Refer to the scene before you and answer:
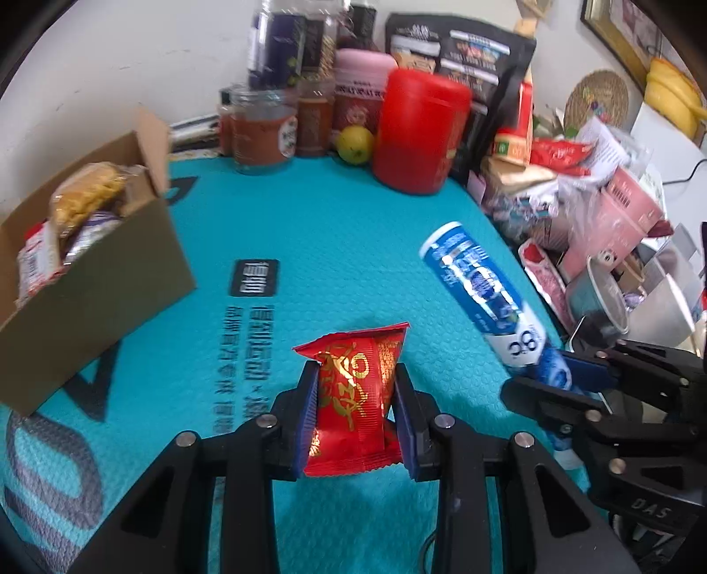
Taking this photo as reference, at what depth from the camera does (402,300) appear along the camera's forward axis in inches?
8.34

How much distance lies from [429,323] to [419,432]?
0.136 metres

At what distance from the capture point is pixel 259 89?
214mm

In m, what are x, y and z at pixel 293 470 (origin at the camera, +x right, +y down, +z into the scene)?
(-0.017, 0.049, 0.065)

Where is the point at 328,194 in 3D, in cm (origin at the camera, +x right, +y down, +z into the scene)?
(-2.6, -11.6, 28.8)

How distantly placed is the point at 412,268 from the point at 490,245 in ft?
0.364

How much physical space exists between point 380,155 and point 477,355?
254mm

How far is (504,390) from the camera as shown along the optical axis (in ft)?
0.350

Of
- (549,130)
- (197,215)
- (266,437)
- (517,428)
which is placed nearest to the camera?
(266,437)

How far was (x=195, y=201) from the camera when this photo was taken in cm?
25.4

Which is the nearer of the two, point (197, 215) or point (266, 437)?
point (266, 437)

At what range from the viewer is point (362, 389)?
0.097 meters

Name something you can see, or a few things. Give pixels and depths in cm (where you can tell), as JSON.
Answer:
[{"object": "blue tube", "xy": [482, 287], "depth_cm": 11.3}, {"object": "red snack packet", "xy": [354, 398], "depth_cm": 9.6}, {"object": "teal mat", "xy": [332, 247], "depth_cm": 23.6}, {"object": "red canister", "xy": [420, 133], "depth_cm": 24.9}, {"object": "open cardboard box", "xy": [89, 265]}, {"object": "lemon", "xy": [354, 144], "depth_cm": 31.1}]

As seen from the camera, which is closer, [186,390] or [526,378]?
[526,378]

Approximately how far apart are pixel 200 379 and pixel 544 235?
0.383 metres

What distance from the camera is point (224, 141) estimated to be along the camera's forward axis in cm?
31.3

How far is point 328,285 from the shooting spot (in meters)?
0.210

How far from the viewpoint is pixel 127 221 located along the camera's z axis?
0.108 metres
